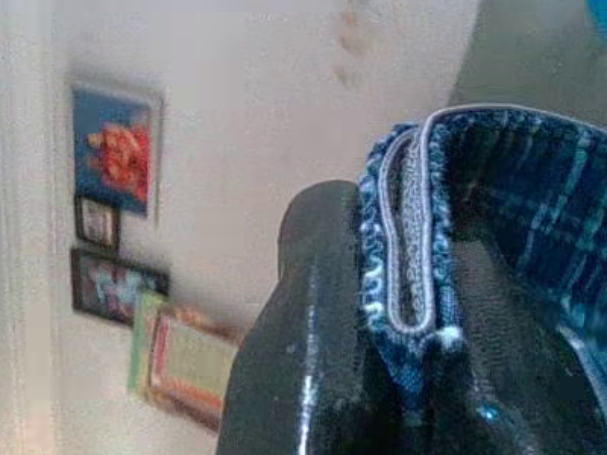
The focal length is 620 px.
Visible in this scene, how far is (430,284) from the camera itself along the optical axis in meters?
0.065

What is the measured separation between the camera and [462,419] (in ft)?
0.187

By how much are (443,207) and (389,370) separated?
2.3cm

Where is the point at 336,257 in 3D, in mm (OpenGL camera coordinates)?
(4, -3, -70)

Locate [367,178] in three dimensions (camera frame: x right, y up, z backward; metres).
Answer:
(0.009, 0.007, -0.080)

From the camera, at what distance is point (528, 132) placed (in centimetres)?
11.4

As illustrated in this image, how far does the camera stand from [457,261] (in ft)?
0.224

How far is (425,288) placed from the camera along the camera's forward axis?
6.4 cm

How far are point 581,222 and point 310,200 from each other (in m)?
0.071

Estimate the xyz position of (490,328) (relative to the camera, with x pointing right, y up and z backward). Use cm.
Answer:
(1.9, -1.0, -6.1)

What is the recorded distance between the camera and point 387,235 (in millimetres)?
70

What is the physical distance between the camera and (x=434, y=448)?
59 millimetres

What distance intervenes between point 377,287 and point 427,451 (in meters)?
0.017

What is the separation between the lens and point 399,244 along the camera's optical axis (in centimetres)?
6.9

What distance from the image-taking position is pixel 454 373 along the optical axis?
0.059 meters
